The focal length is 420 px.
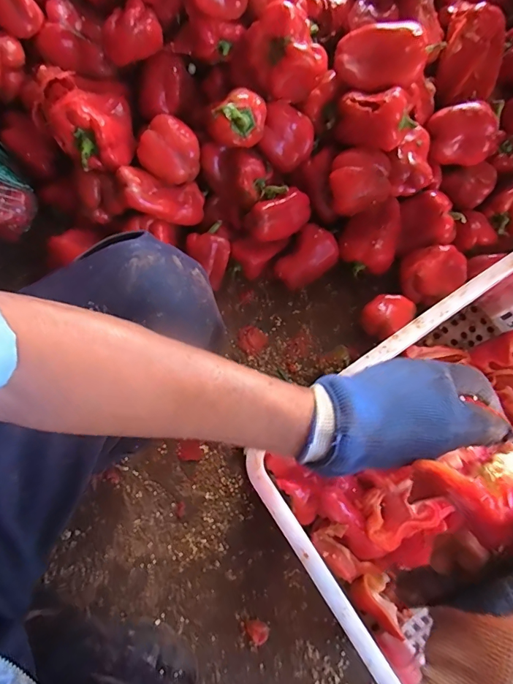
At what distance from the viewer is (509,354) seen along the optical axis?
2.061 ft

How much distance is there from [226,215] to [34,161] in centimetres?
31.2

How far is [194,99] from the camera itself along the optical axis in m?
0.675

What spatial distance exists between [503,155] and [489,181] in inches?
2.78

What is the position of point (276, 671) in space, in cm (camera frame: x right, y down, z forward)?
(2.8, 46.4, 58.5)

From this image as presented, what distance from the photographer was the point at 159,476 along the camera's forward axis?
0.651 metres

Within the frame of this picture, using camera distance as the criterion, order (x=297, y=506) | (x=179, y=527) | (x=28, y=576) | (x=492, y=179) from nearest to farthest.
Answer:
(x=28, y=576), (x=297, y=506), (x=179, y=527), (x=492, y=179)

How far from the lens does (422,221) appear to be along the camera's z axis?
0.678 meters

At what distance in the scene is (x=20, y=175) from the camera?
0.676 meters

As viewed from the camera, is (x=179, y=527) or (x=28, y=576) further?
(x=179, y=527)

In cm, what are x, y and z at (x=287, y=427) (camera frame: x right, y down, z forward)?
(2.0, 5.4, 26.1)

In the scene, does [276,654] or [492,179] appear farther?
[492,179]

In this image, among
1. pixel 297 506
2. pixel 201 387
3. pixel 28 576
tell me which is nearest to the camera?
pixel 201 387

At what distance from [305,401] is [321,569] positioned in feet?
0.627

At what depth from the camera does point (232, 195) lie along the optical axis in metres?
0.651

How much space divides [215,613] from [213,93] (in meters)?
0.822

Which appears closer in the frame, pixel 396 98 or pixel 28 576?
pixel 28 576

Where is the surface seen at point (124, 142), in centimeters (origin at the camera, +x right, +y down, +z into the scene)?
(-19.2, -29.0, 60.6)

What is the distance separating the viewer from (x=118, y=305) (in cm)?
29.5

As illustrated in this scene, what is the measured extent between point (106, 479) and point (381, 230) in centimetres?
59.1

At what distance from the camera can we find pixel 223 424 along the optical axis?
0.267 metres

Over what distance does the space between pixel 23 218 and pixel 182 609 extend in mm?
638

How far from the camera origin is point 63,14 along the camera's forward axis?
0.631m
